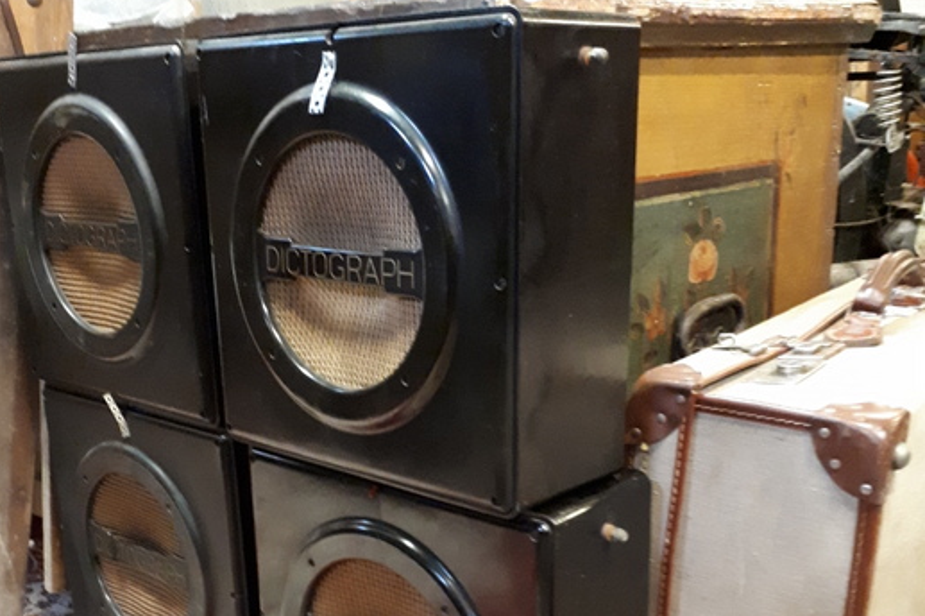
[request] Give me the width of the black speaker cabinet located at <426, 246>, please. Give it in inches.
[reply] 15.0 inches
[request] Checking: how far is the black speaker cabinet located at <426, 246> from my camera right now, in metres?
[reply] 1.127 metres
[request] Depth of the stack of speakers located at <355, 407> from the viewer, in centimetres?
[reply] 122.0 centimetres
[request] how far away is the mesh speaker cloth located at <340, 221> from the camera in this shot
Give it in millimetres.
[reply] 1193 millimetres
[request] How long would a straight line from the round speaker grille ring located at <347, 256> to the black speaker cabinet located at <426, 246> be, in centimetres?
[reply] 8.6 centimetres
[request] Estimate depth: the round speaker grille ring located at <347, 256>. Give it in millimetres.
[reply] 1187 millimetres
